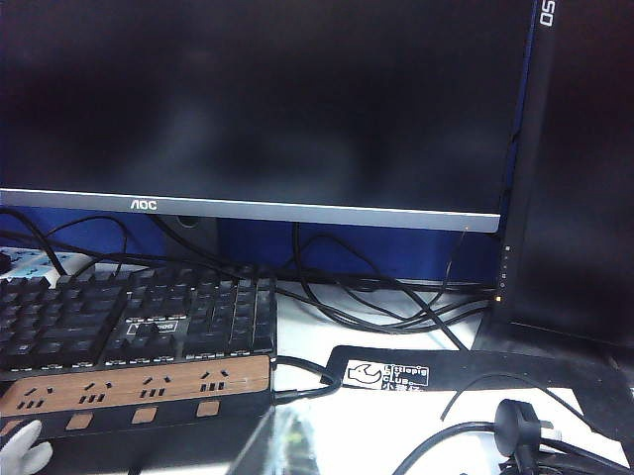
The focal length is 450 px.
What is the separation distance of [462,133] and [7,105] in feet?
1.260

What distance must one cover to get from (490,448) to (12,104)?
0.470 meters

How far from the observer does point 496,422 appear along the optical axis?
310 millimetres

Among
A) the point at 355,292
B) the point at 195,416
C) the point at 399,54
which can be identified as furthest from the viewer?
the point at 355,292

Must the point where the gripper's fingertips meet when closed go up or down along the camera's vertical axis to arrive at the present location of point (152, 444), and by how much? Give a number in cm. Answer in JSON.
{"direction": "down", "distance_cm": 10.0}

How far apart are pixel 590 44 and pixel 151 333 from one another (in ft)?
1.332

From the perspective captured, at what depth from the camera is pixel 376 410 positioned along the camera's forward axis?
361 millimetres

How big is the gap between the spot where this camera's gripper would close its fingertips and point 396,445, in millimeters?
265

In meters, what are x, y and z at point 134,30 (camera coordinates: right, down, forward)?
(-0.148, -0.162, 0.356)

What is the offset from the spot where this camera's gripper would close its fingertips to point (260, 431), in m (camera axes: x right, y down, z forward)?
(-0.034, 0.097, 0.214)

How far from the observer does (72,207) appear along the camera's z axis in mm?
411

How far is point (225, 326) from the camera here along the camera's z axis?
0.391 m

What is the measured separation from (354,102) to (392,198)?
0.281 feet

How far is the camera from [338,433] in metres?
0.338

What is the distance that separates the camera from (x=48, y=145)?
396 millimetres

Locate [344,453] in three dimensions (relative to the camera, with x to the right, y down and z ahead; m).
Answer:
(0.015, 0.154, 0.321)

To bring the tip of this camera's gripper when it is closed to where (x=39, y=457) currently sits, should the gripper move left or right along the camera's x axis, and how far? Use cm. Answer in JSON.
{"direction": "left", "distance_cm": 16.6}

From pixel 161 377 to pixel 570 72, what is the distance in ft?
1.228

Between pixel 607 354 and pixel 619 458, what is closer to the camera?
pixel 619 458

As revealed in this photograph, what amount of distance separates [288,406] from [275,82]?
25.9 cm

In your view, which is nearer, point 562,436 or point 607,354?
point 562,436

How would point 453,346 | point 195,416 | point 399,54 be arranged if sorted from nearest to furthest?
point 195,416 < point 399,54 < point 453,346

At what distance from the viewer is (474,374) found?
39.0 cm

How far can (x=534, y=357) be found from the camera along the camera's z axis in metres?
0.400

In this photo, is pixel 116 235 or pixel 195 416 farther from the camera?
pixel 116 235

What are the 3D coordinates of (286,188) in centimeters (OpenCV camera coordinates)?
(-3.1, -4.1, 39.0)

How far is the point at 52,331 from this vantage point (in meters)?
0.386
